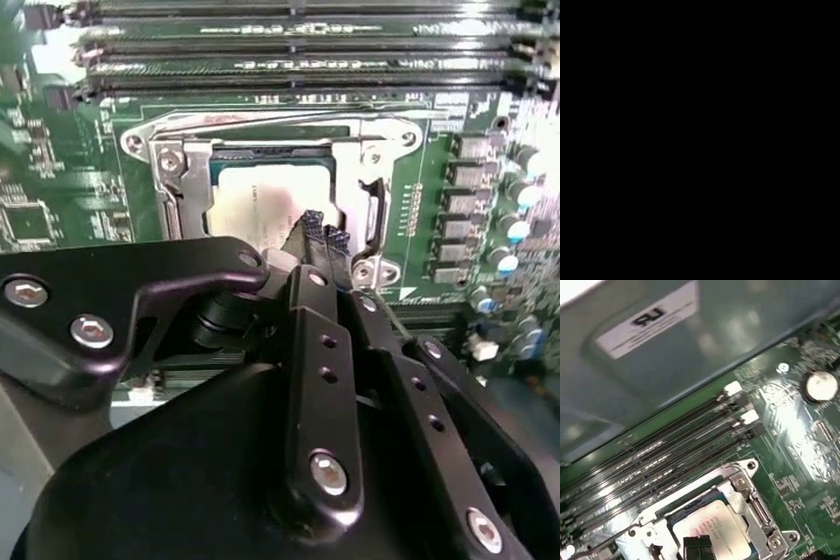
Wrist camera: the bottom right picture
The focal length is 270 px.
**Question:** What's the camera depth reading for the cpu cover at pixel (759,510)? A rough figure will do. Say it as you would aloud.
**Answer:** One hundred seventy-four millimetres

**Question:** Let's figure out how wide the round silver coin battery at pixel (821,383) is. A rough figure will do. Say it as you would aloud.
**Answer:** Twenty-one millimetres

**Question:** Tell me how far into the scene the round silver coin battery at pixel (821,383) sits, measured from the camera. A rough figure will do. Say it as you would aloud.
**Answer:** One hundred seventy-four millimetres

